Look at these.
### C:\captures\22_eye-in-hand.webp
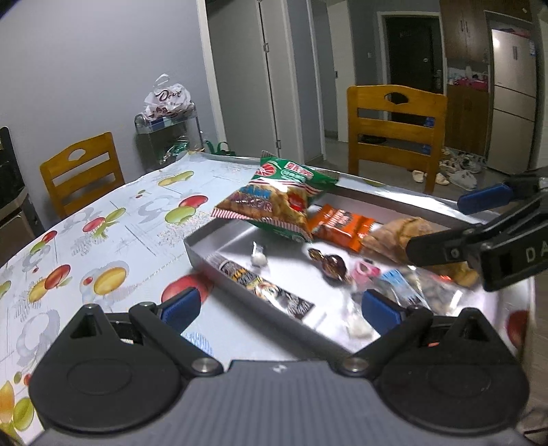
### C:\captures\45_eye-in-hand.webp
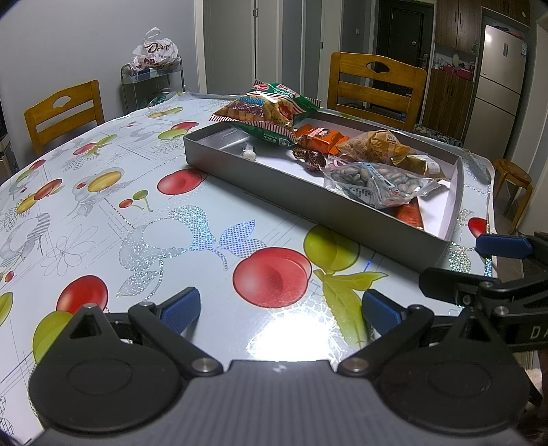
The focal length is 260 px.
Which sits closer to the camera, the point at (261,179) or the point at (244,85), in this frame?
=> the point at (261,179)
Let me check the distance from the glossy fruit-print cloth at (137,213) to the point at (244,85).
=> 8.2 feet
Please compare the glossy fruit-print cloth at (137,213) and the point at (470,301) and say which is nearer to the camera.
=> the point at (470,301)
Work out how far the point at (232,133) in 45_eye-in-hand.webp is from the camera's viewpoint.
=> 1.1 feet
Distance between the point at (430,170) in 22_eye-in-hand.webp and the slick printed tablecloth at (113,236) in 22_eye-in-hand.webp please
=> 3.4 feet
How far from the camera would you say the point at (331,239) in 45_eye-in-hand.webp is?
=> 0.7 feet
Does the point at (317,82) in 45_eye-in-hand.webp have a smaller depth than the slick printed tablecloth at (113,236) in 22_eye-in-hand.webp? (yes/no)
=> no
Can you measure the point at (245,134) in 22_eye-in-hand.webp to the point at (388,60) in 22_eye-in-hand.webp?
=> 8.3 feet
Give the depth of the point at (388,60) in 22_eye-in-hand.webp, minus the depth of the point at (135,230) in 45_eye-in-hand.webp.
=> 9.0 feet
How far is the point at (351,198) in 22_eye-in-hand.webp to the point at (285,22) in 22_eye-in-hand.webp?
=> 7.4 feet
